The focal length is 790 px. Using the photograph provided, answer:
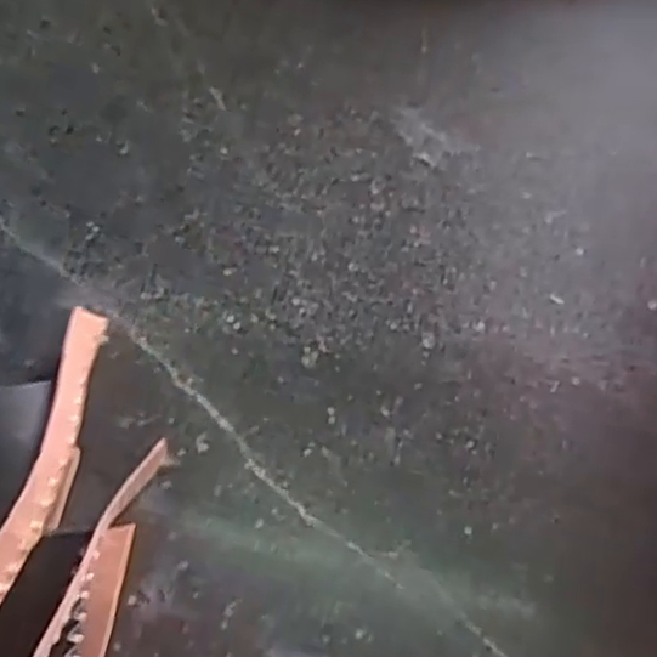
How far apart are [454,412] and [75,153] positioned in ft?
0.515

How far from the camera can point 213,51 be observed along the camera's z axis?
0.894 feet

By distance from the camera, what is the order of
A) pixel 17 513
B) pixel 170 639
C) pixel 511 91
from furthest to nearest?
pixel 511 91
pixel 170 639
pixel 17 513

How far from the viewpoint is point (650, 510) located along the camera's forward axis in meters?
0.267

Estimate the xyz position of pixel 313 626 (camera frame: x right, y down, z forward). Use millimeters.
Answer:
(-5, 92, 256)

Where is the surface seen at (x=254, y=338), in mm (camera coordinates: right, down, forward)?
(-25, 3, 264)

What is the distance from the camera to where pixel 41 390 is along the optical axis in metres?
0.241

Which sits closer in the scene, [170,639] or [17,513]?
[17,513]

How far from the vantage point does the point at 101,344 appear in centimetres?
25.7

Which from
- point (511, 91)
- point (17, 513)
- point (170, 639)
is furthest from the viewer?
point (511, 91)

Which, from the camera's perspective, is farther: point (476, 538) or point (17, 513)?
point (476, 538)

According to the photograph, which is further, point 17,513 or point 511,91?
point 511,91

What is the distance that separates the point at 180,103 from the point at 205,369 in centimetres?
9.5

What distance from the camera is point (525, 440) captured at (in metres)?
0.267

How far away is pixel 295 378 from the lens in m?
0.263

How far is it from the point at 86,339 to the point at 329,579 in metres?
0.109

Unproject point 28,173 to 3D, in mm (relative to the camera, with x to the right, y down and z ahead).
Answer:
(-105, -54, 265)

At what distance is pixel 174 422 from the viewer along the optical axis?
260mm

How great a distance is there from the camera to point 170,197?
0.879ft

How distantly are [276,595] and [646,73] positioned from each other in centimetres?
21.8

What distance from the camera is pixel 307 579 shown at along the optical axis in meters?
0.257

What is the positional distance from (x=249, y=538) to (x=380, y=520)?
0.139 ft

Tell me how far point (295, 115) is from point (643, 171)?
0.121 m
